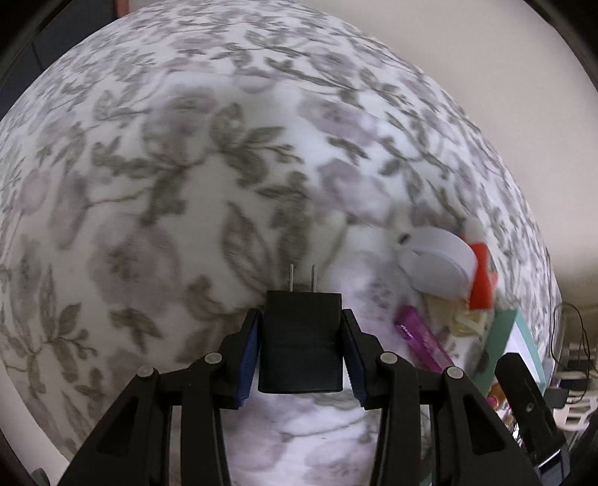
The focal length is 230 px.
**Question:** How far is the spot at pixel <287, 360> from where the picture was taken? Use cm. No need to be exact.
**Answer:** The spot at pixel <287, 360> sits about 10 cm away.

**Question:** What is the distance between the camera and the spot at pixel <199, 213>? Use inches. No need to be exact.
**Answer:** Somewhere near 5 in.

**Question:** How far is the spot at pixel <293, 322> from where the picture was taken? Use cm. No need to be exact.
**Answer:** 10 cm.

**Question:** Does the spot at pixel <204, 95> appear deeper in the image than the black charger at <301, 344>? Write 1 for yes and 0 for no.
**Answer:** 1

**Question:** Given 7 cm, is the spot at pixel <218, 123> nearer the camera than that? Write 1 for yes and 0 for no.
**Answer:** 0

